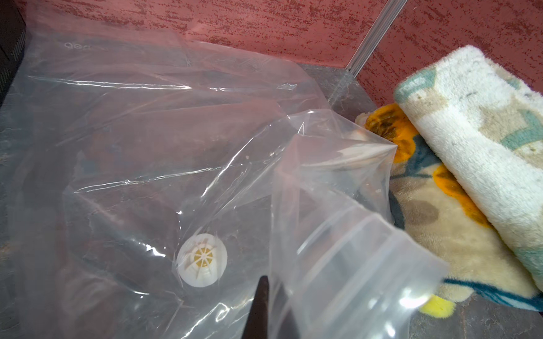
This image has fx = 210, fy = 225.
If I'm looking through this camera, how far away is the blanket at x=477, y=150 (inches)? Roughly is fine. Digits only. 9
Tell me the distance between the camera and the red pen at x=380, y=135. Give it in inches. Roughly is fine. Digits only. red pen not visible
